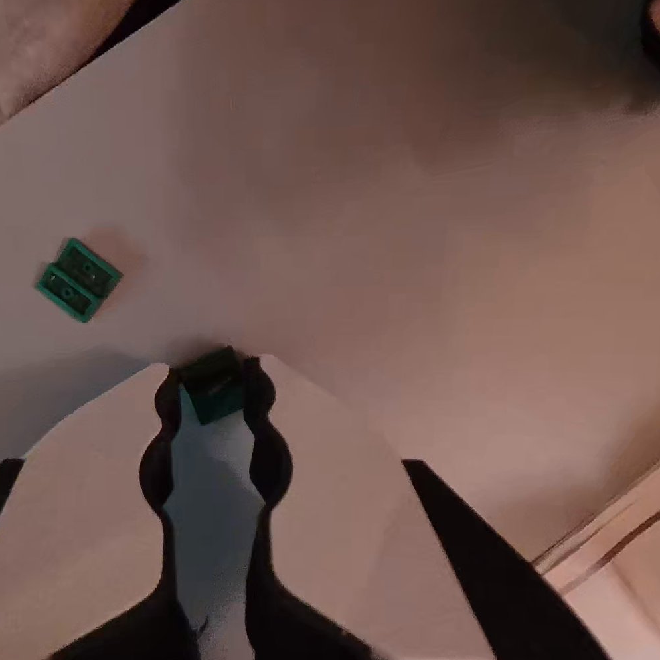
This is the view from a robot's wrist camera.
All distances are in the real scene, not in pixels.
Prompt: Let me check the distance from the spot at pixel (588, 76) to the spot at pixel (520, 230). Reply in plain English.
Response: Going straight from the spot at pixel (588, 76) to the spot at pixel (520, 230) covers 1.8 inches.

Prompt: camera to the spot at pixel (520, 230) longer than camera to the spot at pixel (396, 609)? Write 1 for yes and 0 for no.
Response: 1

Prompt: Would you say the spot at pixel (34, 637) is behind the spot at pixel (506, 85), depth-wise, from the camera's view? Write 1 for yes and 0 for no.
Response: 0

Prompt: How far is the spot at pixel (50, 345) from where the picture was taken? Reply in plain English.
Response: From the lens, the spot at pixel (50, 345) is about 5.2 inches away.

